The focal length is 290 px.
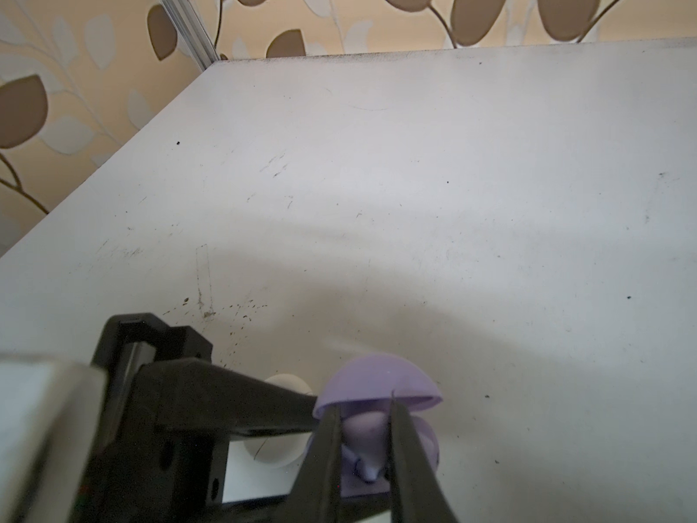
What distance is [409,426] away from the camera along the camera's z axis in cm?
8.0

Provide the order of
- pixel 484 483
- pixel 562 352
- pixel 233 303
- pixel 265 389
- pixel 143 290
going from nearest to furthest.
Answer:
1. pixel 265 389
2. pixel 484 483
3. pixel 562 352
4. pixel 233 303
5. pixel 143 290

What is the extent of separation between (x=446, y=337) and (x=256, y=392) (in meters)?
0.142

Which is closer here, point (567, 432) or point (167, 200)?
point (567, 432)

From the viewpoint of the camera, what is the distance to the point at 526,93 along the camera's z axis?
12.82 inches

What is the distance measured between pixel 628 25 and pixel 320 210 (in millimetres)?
451

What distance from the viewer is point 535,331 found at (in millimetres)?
192

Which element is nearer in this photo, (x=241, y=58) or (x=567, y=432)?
(x=567, y=432)

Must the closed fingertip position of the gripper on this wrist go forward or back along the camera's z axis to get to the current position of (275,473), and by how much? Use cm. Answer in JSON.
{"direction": "forward", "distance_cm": 9.3}

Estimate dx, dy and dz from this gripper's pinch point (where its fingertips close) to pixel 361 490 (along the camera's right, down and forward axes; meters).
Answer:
(0.001, 0.027, 0.009)

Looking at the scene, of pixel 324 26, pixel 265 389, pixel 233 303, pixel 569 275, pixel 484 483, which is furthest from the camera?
pixel 324 26

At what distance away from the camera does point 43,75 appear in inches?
17.52

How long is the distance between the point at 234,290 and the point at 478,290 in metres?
0.210

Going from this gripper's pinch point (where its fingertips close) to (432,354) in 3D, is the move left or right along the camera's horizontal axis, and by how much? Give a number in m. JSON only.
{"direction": "right", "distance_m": 0.054}

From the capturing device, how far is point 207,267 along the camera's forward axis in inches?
11.75

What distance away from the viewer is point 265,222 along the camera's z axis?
1.026 ft

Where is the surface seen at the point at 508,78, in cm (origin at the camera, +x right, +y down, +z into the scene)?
(19.9, -21.2, 34.7)

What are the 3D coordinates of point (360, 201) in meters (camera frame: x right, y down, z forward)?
(0.013, -0.057, 0.295)

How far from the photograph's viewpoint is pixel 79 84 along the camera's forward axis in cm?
48.0

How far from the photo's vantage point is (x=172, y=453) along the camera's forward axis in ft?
0.341

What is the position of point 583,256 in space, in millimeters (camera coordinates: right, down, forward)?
(176, -4, 210)

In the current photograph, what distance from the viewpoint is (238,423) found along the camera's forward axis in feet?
0.332

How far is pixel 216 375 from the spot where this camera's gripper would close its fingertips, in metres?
0.052

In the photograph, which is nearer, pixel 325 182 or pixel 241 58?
pixel 325 182

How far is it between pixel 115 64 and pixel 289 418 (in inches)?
26.07

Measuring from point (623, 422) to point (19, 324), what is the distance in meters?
0.513

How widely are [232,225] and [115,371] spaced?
0.752 ft
